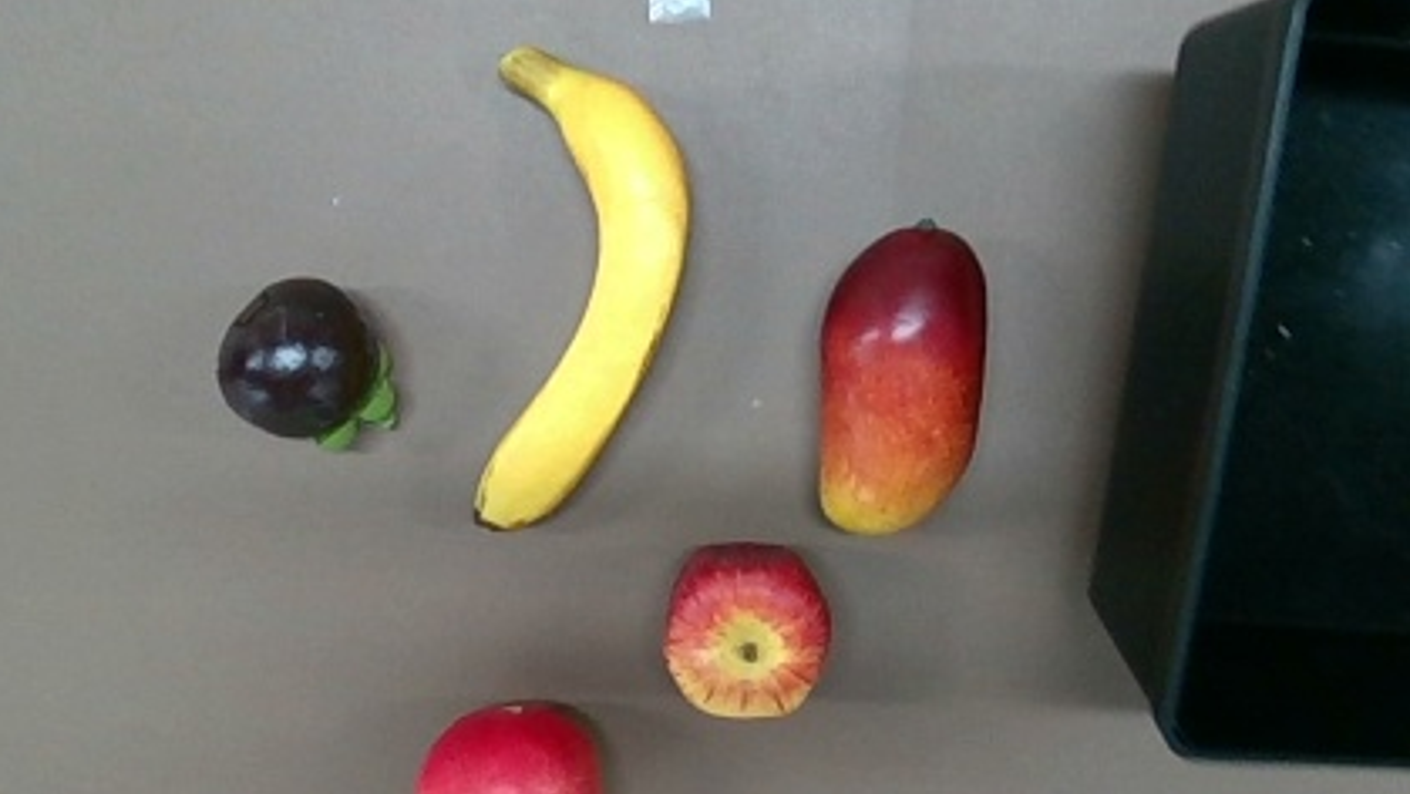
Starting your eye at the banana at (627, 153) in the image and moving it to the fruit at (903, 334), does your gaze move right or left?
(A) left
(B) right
(B) right
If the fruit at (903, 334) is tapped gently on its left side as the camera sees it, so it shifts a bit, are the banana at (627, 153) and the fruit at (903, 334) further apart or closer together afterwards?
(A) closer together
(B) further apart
(B) further apart
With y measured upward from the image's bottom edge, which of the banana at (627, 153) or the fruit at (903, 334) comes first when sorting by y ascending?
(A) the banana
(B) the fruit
(B) the fruit
